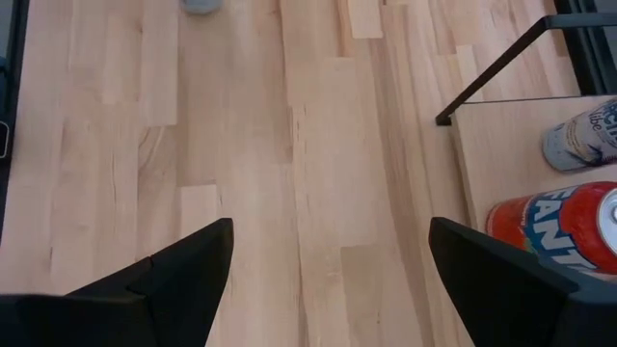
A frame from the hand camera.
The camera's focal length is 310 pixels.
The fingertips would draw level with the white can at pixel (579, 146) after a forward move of 190 millimeters.
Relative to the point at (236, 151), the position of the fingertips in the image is lower.
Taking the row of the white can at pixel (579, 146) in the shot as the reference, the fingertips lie below it.
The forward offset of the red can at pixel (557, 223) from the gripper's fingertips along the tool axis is 105 millimeters.
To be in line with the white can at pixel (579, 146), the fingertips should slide 250 millimeters to the right.
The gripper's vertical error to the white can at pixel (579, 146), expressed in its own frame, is 22 millimeters down.
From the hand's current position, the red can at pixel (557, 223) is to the right.
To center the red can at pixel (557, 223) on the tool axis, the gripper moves 174 millimeters to the right and 57 millimeters down.
